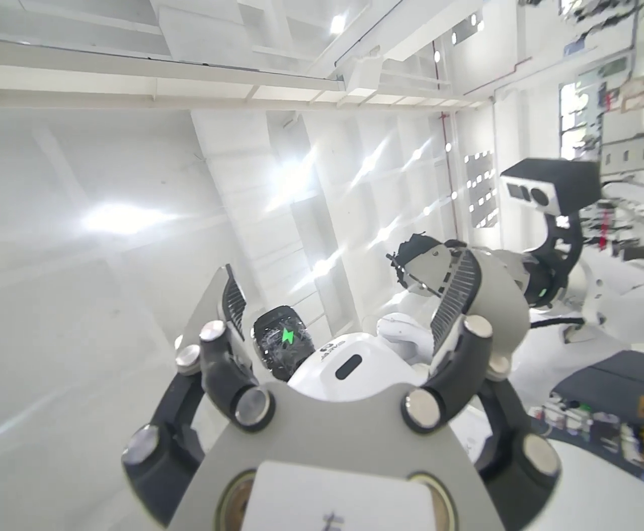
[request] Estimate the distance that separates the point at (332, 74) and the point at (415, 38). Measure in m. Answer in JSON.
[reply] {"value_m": 1.804}
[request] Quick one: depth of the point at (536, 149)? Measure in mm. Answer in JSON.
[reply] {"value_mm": 5647}
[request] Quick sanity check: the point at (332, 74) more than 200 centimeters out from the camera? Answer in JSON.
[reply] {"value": true}
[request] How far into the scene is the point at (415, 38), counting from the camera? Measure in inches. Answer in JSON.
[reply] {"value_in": 167.3}
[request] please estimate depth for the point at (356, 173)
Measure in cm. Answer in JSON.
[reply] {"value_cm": 565.8}
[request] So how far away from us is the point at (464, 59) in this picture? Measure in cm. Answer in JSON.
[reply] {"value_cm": 603.1}
